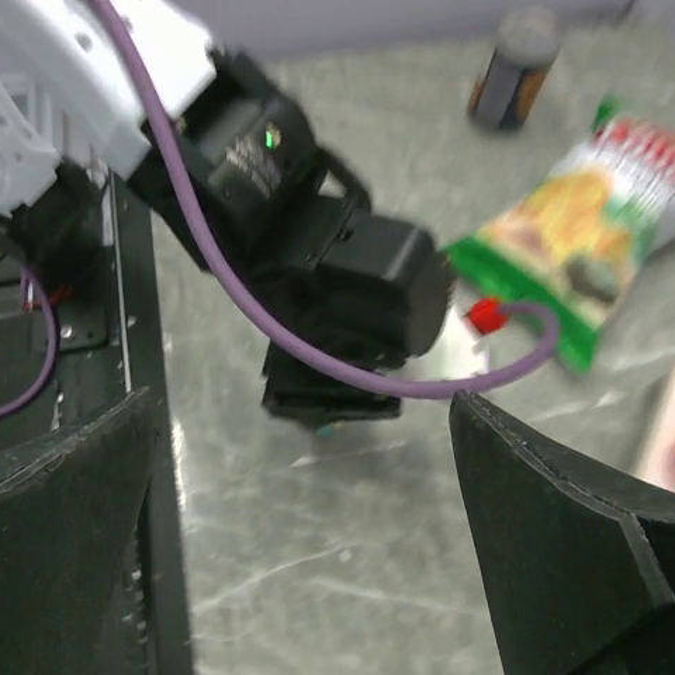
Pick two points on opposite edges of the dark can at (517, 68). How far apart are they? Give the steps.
Physical span ≈ 6.2 cm
Edge pixels: (491, 57), (543, 79)
Span in pixels = √((543 − 491)² + (79 − 57)²) = 56 px
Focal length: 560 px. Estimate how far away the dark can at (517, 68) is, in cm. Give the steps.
Distance = focal length × physical span ÷ span in pixels = 560 × 6.2 ÷ 56 = 62.0 cm
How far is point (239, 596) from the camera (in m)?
0.453
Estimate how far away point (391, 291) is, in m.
0.253
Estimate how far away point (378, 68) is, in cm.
70.8
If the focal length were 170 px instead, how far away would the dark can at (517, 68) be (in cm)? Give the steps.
Distance = focal length × physical span ÷ span in pixels = 170 × 6.2 ÷ 56 = 18.8 cm
